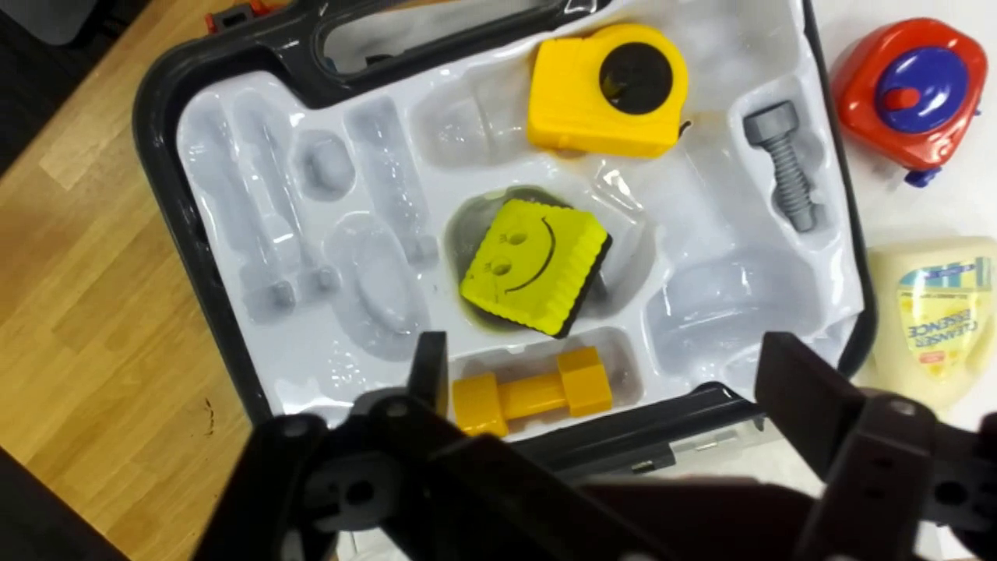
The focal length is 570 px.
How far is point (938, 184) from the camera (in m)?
0.28
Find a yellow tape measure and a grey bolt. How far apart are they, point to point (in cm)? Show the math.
Yellow tape measure: at (611, 89), depth: about 22.5 cm
Grey bolt: at (786, 166), depth: about 23.1 cm
Difference across the image: about 7.7 cm
Depth difference = 23.1 - 22.5 = 0.6 cm
Distance = sqrt(difference across the image^2 + depth difference^2) = sqrt(7.7^2 + 0.6^2) = 7.7 cm
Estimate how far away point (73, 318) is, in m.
0.41
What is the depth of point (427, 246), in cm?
24.1
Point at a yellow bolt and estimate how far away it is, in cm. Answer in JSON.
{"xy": [533, 396], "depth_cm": 24.7}
